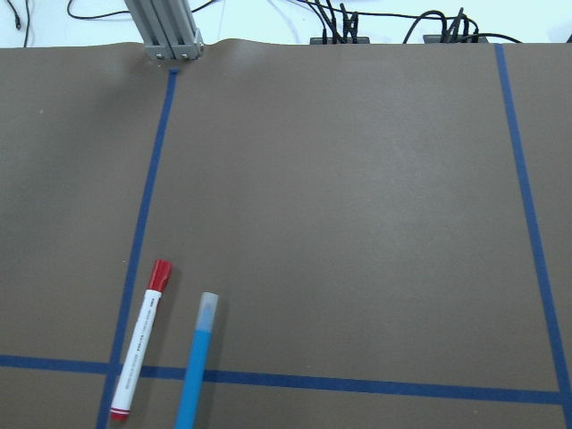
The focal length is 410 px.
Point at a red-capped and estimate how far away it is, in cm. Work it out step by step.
Pixel: (162, 270)
Opposite edges: (155, 289), (165, 260)
Apparent span = sqrt((165 - 155)**2 + (289 - 260)**2) = 31 px
True span ~ 2.9 cm
Depth = focal length * true span / apparent span = 410 * 2.9 / 31 = 38.4 cm
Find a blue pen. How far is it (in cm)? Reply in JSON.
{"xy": [207, 308], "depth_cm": 38.6}
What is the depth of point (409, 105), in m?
0.478
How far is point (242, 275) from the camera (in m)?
0.408
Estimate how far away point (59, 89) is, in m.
0.528
